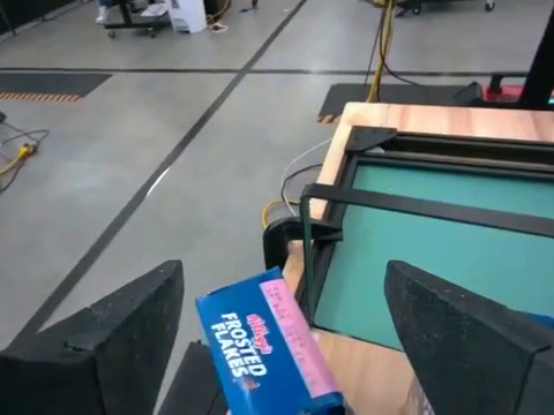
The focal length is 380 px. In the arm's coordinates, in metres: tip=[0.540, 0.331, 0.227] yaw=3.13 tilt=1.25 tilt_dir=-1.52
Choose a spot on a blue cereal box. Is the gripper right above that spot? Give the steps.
Blue cereal box: pixel (277, 382)
Spot straight below the gripper: (300, 358)
Gap right in the picture ≈ -0.009 m
Gap up in the picture ≈ -0.008 m
Picture right, in the arm's axes = (cos(yaw), sin(yaw)) = (cos(3.13), sin(3.13)) = (-1.000, 0.012)
Picture up, in the arm's axes = (-sin(yaw), cos(yaw)) = (-0.012, -1.000)
Move = gap right × picture right + gap up × picture up = -0.009 × (-1.000, 0.012) + (-0.008) × (-0.012, -1.000) = (0.009, 0.008) m
Target = tip + move = (0.540, 0.331) + (0.009, 0.008) = (0.549, 0.339) m
Distance to move = √(0.009² + 0.008²) = 0.012 m
Lined up (within 0.02 m)? 0.012 < 0.02, so yes
